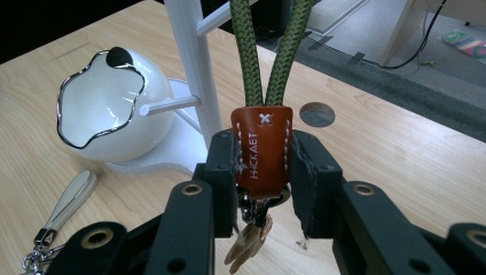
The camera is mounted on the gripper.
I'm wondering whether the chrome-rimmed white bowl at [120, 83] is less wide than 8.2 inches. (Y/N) Y
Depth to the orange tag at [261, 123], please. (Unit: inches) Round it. Looking through the camera, the orange tag at [261, 123] is about 4 inches away.
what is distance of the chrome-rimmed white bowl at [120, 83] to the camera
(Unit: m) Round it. The distance from the camera to the chrome-rimmed white bowl at [120, 83] is 0.32 meters.
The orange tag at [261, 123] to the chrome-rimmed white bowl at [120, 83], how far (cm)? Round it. A string stretched from the orange tag at [261, 123] to the chrome-rimmed white bowl at [120, 83] would measure 29 centimeters.
